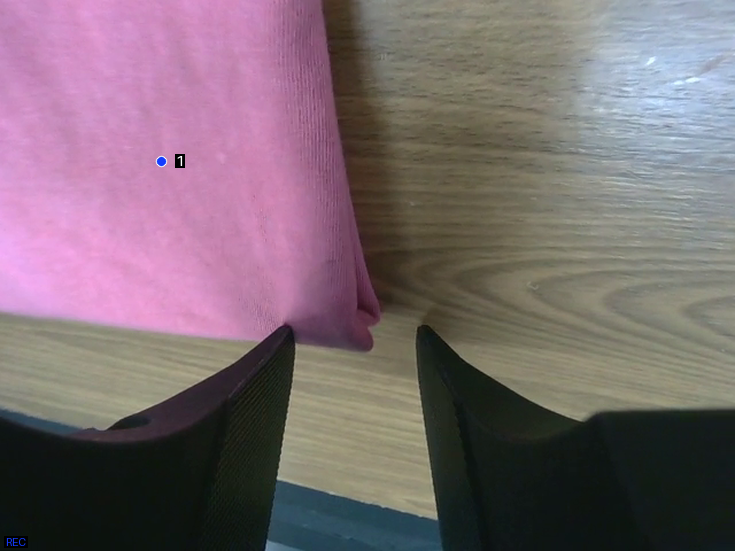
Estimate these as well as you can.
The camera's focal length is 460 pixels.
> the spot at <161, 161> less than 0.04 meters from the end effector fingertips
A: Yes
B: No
B
